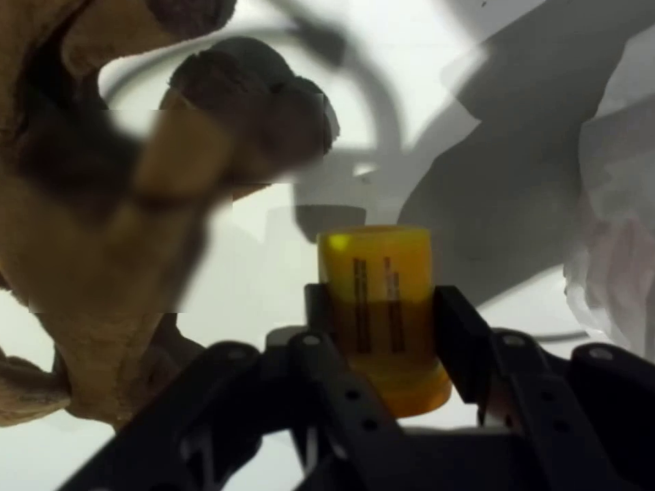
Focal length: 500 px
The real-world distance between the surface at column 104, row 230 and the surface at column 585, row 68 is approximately 6.8 inches.
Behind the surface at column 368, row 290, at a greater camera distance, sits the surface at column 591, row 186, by 1.6 inches.
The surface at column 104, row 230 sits 6.4 inches from the camera.
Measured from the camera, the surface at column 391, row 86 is 7.2 inches away.
